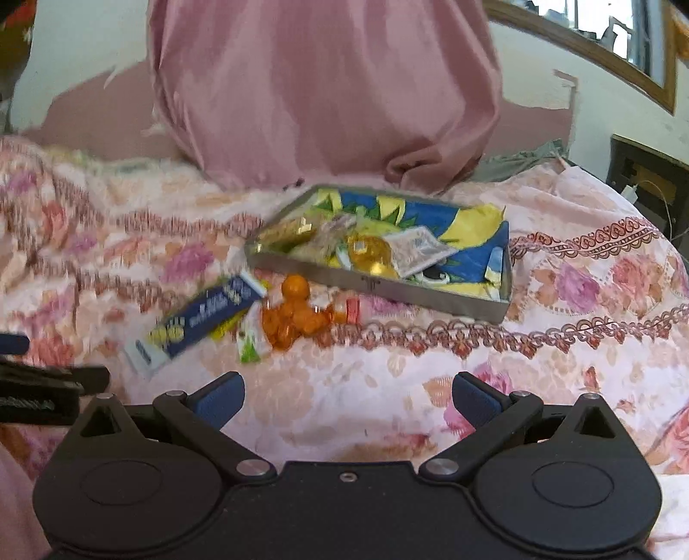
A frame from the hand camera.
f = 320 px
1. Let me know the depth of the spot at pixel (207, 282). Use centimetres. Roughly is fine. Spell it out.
thirty-nine centimetres
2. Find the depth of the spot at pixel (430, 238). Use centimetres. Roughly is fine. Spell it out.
forty-eight centimetres
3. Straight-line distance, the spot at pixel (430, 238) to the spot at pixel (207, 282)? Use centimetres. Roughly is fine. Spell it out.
thirty-three centimetres
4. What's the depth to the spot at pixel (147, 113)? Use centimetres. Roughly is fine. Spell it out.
seventy-two centimetres
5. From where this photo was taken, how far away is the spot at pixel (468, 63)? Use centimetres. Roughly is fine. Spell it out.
fifty centimetres
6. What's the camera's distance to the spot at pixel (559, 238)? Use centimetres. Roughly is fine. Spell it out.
forty-five centimetres
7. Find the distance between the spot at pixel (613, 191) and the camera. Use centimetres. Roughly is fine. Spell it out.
forty-five centimetres
